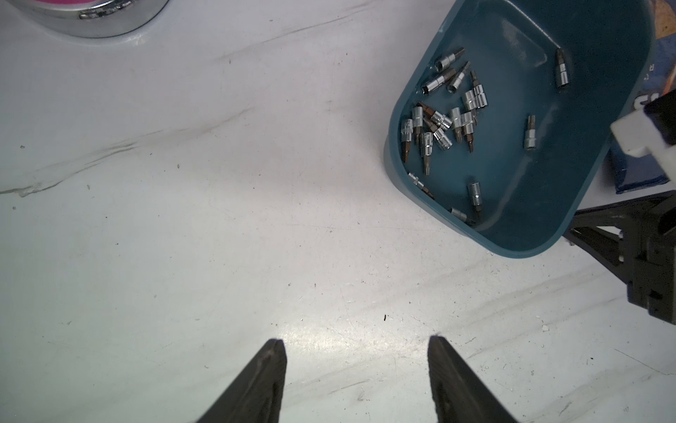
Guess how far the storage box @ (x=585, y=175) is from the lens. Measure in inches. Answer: about 7.5 inches
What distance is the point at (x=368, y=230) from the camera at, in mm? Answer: about 233 millimeters
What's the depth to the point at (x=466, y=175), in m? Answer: about 0.244 meters
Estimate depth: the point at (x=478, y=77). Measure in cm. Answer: about 24.5 centimeters
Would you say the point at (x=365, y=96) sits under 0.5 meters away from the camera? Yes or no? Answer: yes
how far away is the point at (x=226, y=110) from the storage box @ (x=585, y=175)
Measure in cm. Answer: about 30.7 centimeters
